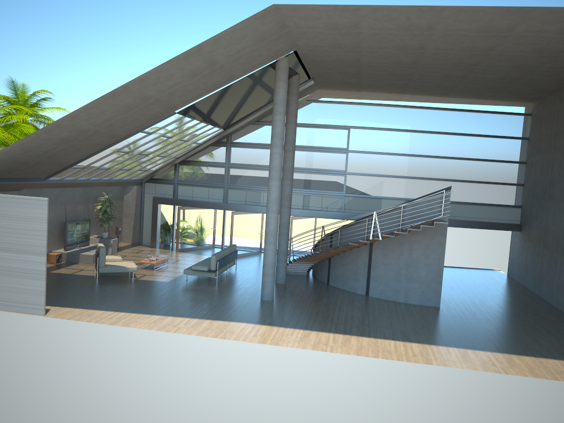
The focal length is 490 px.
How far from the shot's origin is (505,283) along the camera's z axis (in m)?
18.9

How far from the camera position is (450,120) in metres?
19.6

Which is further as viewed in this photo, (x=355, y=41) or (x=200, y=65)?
(x=355, y=41)

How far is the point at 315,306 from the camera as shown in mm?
13812

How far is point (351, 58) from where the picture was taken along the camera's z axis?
46.4 ft

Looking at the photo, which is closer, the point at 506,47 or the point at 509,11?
the point at 509,11

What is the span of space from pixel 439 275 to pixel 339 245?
3.10 m

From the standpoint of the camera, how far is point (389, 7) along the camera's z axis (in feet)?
32.1

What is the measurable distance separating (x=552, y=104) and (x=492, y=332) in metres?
9.53

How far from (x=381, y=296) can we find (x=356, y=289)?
2.94ft

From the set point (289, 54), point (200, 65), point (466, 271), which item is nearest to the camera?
point (200, 65)

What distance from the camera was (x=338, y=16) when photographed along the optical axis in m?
10.5

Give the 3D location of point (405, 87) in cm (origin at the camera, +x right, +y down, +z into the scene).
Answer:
(453, -455, 1788)

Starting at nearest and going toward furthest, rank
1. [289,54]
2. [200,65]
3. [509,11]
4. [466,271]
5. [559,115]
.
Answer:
[509,11]
[200,65]
[289,54]
[559,115]
[466,271]

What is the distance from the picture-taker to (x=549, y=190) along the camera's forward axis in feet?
55.7

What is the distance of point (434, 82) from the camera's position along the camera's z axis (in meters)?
16.7

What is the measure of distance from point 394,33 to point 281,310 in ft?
24.8

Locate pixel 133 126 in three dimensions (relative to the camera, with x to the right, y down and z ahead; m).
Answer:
(-4.22, -2.40, 13.88)

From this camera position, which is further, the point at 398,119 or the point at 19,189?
the point at 398,119

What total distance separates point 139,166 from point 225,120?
3.99 metres

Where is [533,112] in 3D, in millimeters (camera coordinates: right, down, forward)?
(9941, -3900, 19270)

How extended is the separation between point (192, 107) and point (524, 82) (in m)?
10.6

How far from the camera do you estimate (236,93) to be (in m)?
14.9
